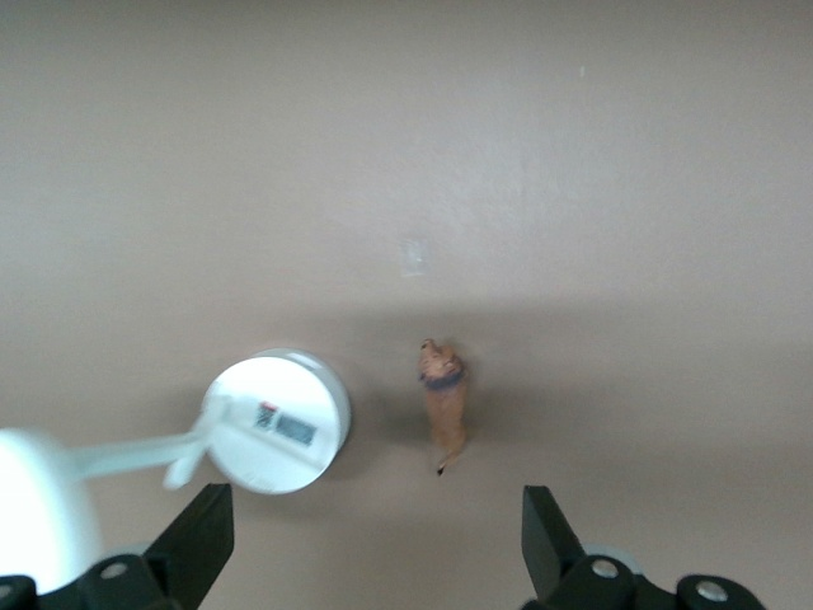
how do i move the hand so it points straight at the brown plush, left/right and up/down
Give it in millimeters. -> 34 millimetres to the right / 2 millimetres up
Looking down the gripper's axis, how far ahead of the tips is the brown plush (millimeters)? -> ~178 millimetres
